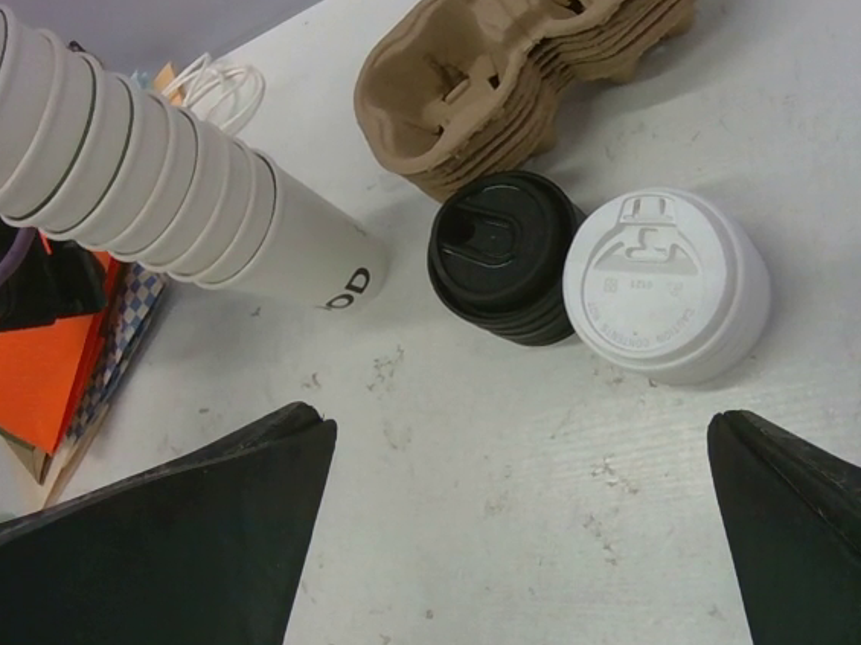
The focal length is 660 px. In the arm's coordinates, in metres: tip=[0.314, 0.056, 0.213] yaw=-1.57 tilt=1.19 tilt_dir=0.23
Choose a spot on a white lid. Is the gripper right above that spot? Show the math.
White lid: at (666, 275)
Where the gripper would land: (735, 468)
Gap right in the image ≈ -0.010 m
Gap up in the image ≈ 0.084 m
Image right, in the arm's axes = (cos(yaw), sin(yaw)) = (cos(-1.57), sin(-1.57)) = (0.001, -1.000)
Image up, in the arm's axes = (-sin(yaw), cos(yaw)) = (1.000, 0.001)
Move = gap right × image right + gap up × image up = -0.010 × (0.001, -1.000) + 0.084 × (1.000, 0.001) = (0.084, 0.010) m
Target = tip + move = (0.314, 0.056) + (0.084, 0.010) = (0.398, 0.066) m
Length of the move = √(0.084² + 0.010²) = 0.085 m
Lined up (within 0.02 m)? 0.085 ≥ 0.02, so no
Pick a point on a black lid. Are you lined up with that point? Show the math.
Black lid: at (505, 226)
Where the gripper would land: (735, 468)
Gap right in the image ≈ -0.095 m
Gap up in the image ≈ 0.126 m
Image right, in the arm's axes = (cos(yaw), sin(yaw)) = (cos(-1.57), sin(-1.57)) = (0.001, -1.000)
Image up, in the arm's axes = (-sin(yaw), cos(yaw)) = (1.000, 0.001)
Move = gap right × image right + gap up × image up = -0.095 × (0.001, -1.000) + 0.126 × (1.000, 0.001) = (0.126, 0.095) m
Target = tip + move = (0.314, 0.056) + (0.126, 0.095) = (0.440, 0.151) m
Length of the move = √(0.126² + 0.095²) = 0.158 m
Lined up (within 0.02 m)? 0.158 ≥ 0.02, so no
